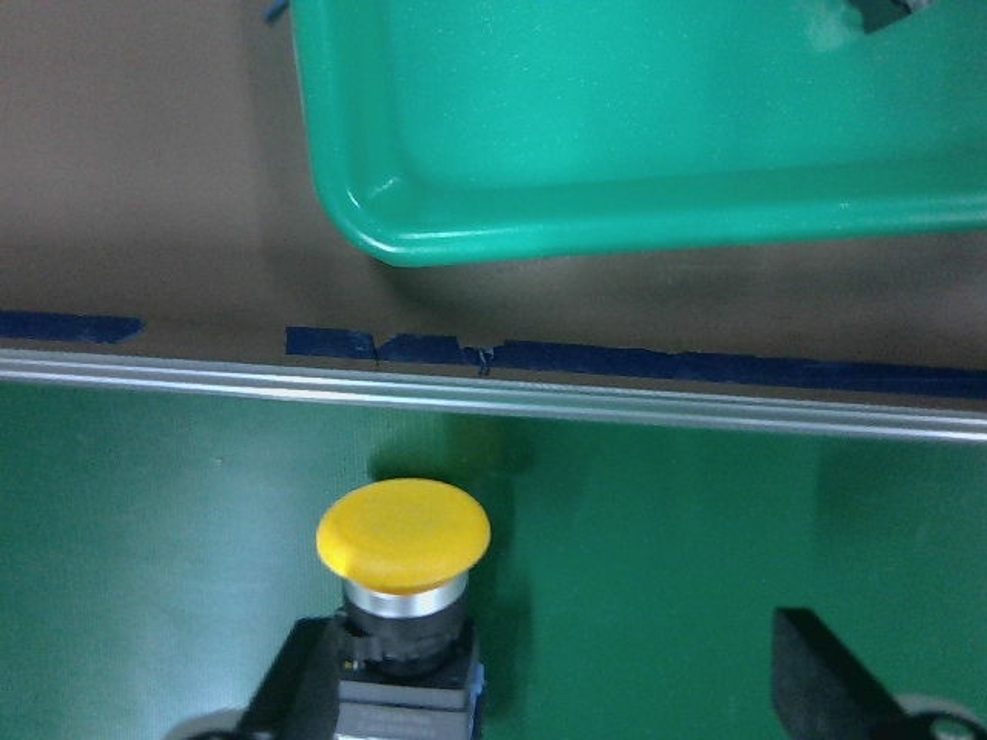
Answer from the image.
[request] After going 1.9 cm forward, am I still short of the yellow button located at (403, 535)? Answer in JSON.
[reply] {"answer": false}
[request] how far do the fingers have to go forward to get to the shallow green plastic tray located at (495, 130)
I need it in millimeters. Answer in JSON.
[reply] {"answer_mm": 78}
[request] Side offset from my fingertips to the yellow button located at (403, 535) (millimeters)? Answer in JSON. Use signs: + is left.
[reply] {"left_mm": 33}
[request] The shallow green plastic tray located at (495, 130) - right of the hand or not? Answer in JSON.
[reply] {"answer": false}
